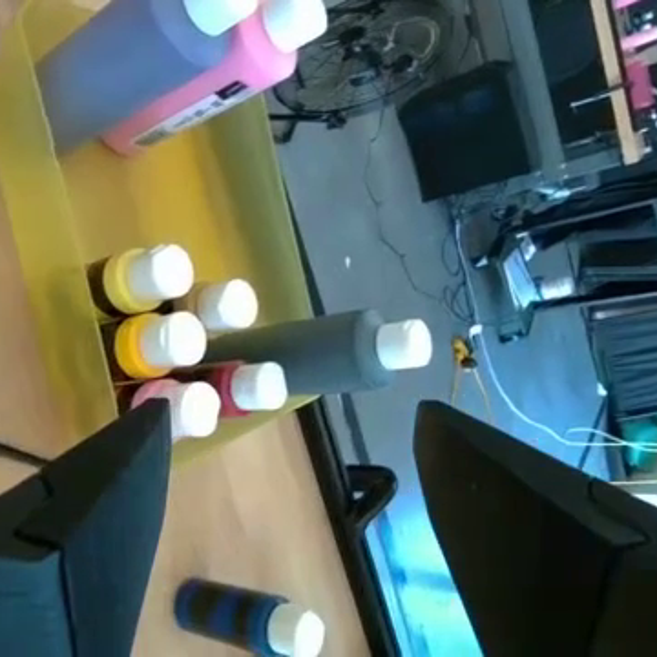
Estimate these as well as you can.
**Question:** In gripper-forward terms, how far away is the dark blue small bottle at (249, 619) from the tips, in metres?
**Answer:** Looks like 0.170 m.

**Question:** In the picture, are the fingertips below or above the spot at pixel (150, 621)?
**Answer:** In the picture, the fingertips are above the spot at pixel (150, 621).

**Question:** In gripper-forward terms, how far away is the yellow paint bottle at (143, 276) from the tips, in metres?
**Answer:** Looks like 0.185 m.

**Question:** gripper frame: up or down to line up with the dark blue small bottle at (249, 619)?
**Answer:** Go down.

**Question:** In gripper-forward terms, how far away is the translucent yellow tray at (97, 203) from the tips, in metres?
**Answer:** Looks like 0.293 m.

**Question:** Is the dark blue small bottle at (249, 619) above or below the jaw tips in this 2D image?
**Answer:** In the 2D image, the dark blue small bottle at (249, 619) is below the jaw tips.

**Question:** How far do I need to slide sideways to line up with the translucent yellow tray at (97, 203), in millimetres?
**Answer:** 106 mm left, approximately.

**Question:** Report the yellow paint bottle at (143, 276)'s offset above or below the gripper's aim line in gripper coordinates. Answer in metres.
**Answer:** Move 0.025 m down.

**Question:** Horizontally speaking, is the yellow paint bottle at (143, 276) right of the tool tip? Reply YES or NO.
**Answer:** NO.

